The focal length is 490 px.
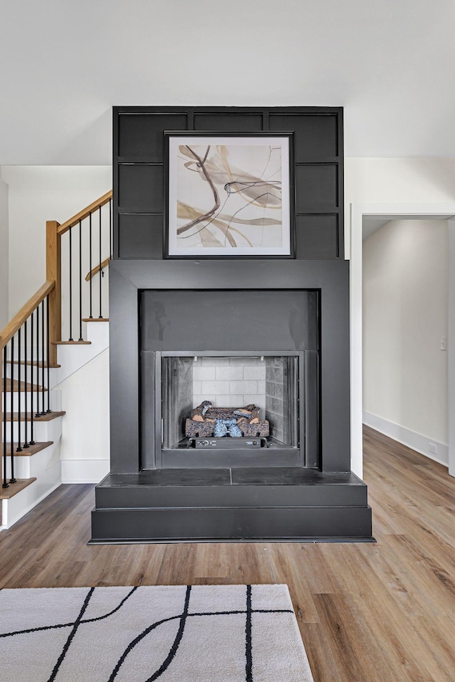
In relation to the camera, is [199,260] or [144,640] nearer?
[144,640]

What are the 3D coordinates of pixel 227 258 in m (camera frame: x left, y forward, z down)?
(0.00, 3.04, -0.52)

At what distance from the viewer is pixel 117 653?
171cm

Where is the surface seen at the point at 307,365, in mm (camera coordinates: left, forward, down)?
(-508, 3100, 157)

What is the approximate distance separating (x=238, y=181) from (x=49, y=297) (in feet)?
6.15

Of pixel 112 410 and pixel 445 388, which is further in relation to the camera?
pixel 445 388

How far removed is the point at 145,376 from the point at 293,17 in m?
2.08

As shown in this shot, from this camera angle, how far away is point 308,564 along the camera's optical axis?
2402mm

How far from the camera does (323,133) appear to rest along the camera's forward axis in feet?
10.0

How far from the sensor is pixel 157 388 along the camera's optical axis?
3096 mm

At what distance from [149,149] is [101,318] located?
1.50 m

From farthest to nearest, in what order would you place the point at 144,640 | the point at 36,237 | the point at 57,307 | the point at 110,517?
the point at 36,237
the point at 57,307
the point at 110,517
the point at 144,640

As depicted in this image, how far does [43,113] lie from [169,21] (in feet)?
4.10

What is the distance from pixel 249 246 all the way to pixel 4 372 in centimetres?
178

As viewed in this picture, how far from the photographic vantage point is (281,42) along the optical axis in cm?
239

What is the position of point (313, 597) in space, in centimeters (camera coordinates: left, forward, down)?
(-37, 210, 109)

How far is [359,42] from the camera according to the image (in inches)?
93.7

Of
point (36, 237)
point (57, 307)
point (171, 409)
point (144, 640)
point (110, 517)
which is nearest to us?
point (144, 640)

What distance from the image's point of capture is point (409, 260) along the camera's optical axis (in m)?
5.21

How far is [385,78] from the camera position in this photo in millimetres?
2702

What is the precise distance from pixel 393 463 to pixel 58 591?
320 cm

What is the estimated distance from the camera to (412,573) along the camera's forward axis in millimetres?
2319
